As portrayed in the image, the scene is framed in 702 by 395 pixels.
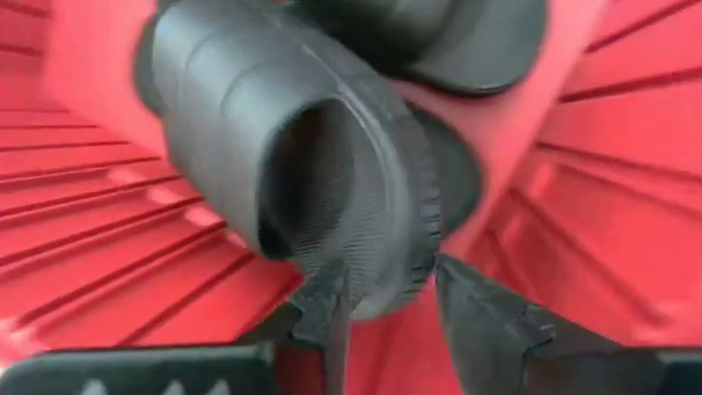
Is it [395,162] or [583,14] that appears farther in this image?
[583,14]

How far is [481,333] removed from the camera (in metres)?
0.07

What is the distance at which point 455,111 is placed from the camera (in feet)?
0.83

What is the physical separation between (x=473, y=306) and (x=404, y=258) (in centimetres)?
4.1

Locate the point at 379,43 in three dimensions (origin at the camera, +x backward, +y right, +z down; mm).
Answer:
(-214, 16, -88)

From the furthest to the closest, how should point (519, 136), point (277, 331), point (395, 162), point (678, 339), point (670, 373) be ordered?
1. point (519, 136)
2. point (395, 162)
3. point (678, 339)
4. point (277, 331)
5. point (670, 373)

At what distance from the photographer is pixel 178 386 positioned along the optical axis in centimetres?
3.6

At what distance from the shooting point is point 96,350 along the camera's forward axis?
36 millimetres

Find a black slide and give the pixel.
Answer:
[300, 162]

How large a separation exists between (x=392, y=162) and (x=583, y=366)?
0.263ft

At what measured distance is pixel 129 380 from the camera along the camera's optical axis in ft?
0.12

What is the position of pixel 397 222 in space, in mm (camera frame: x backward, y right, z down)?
(-116, 15, 8)

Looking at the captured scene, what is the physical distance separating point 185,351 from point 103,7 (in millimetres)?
365

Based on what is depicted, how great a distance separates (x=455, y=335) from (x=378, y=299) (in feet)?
0.13

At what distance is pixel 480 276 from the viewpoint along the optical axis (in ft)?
0.29

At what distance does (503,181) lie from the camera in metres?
0.26

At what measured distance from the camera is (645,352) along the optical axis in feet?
0.12

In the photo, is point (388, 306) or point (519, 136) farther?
point (519, 136)
